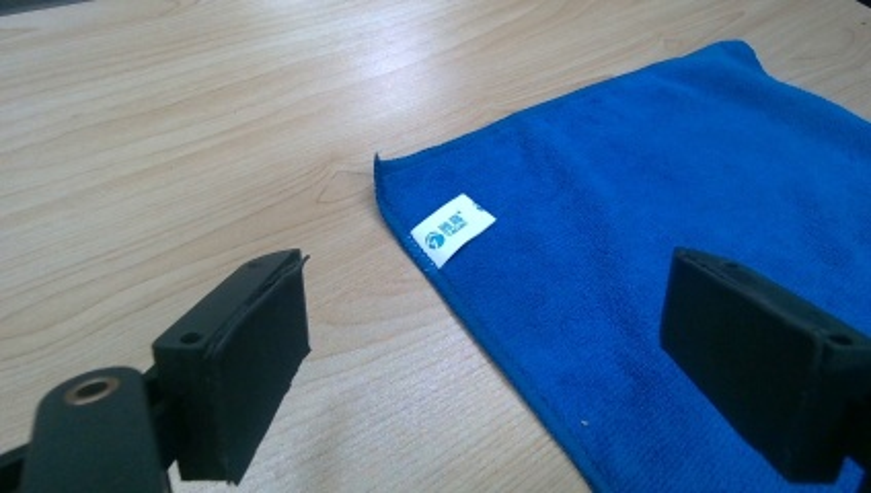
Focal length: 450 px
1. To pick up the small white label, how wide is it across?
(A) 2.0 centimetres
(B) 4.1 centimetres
(A) 2.0 centimetres
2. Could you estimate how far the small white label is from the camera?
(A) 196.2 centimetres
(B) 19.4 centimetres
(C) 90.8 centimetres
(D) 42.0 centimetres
(B) 19.4 centimetres
